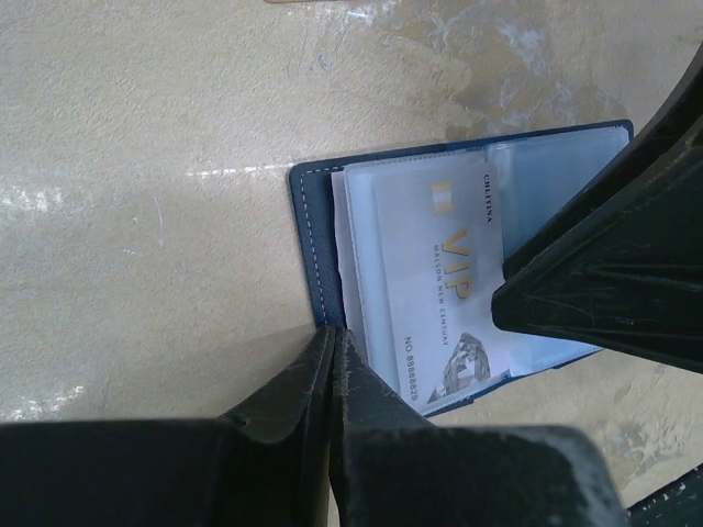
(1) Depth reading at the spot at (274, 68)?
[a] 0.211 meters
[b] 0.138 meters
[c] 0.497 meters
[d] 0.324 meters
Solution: [b] 0.138 meters
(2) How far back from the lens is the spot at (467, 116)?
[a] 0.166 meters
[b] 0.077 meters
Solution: [a] 0.166 meters
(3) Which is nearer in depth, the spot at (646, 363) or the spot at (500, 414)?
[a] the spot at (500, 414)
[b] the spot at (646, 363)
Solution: [a] the spot at (500, 414)
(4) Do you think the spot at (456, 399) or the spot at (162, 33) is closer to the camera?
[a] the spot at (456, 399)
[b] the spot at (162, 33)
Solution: [b] the spot at (162, 33)
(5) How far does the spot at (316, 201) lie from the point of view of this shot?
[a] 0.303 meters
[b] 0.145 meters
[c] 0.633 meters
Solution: [b] 0.145 meters
